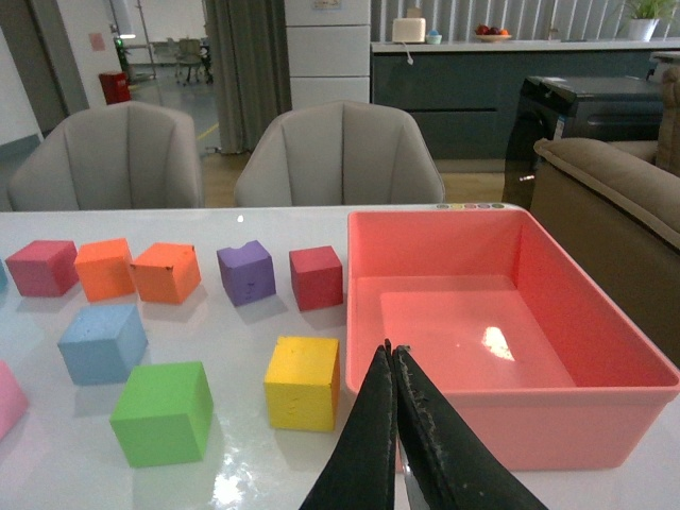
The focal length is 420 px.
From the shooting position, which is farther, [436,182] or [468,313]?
[436,182]

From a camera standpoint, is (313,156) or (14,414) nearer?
(14,414)

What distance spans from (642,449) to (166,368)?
432mm

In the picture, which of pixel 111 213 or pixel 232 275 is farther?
pixel 111 213

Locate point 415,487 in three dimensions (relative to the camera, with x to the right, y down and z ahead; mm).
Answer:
(14, 42, 78)

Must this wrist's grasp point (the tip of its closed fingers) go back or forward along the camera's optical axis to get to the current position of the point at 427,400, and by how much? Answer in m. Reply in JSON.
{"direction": "back", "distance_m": 0.022}

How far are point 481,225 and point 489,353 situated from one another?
0.186 metres

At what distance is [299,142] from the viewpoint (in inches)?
41.08

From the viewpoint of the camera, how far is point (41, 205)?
103.2 cm

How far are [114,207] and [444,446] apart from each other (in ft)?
3.859

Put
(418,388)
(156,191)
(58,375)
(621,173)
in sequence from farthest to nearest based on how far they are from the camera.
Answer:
1. (621,173)
2. (156,191)
3. (58,375)
4. (418,388)

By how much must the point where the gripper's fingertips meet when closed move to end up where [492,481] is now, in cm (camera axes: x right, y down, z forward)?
(1.4, 1.0, -4.0)

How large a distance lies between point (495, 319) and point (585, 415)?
22.4 cm

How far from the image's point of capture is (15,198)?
1.033 meters

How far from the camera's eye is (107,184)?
1050 mm

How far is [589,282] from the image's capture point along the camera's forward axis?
0.422m

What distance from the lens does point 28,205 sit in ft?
3.380

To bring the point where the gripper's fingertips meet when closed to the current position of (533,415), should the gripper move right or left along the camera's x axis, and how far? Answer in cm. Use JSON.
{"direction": "right", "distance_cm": 13.6}

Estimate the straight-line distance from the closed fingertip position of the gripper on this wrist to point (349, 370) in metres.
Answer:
0.222

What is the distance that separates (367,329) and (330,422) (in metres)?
0.159

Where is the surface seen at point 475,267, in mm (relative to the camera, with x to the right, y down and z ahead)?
(195, 10, 612)

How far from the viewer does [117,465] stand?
0.370 m

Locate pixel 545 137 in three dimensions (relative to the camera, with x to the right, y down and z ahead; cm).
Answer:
(92.4, -55.3, 189.6)

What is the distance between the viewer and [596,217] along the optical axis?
132.5cm

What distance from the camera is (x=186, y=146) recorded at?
1011mm

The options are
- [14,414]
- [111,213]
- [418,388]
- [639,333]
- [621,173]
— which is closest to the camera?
[418,388]

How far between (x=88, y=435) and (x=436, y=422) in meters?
0.436
